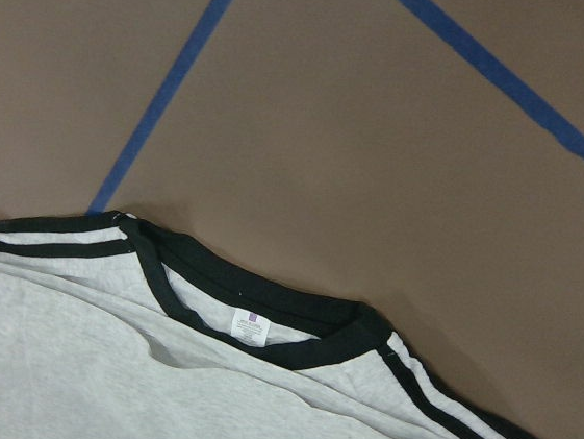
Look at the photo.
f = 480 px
Q: Of the spot at pixel (x=316, y=361) and the spot at pixel (x=265, y=21), which has the smaller depth?
A: The spot at pixel (x=265, y=21).
Q: Given 60 centimetres, is the spot at pixel (x=137, y=359) nearer the camera than that?
A: Yes.
Q: Looking at this photo, is the spot at pixel (x=243, y=420) or the spot at pixel (x=570, y=341) farther from where the picture was taken?
A: The spot at pixel (x=243, y=420).
Q: Distance of the spot at pixel (x=24, y=186) from camera < 20 centimetres?
A: No.
Q: How far is the spot at pixel (x=224, y=389) from me, looking through this camera, in centimeters? Roughly is fine. Write numbers in words.
A: Thirty-four centimetres.
Q: How far apart, point to point, are the spot at pixel (x=570, y=341) and the spot at pixel (x=316, y=361), in centimeters? Roughly is fine. Write numbers in words.
A: Fifteen centimetres.
